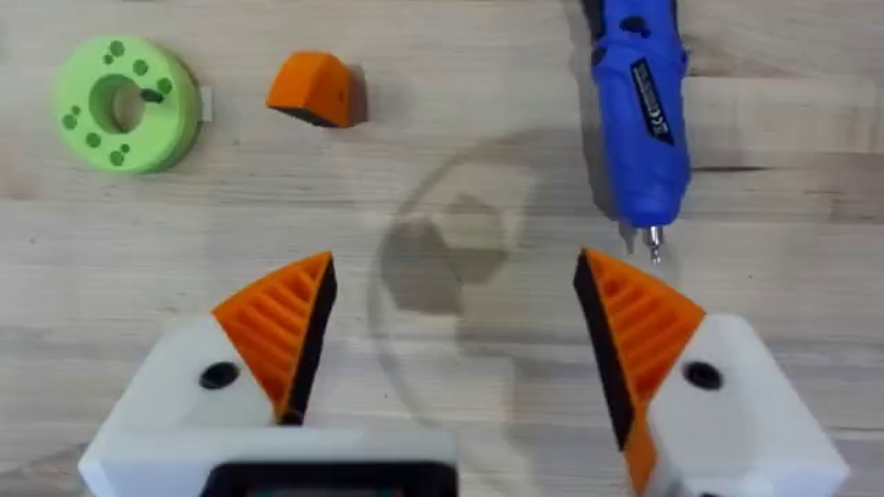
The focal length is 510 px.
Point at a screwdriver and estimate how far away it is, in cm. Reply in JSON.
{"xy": [640, 55], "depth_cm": 28.4}
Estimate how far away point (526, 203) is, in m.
0.337
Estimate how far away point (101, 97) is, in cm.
33.2
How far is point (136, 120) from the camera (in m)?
0.343
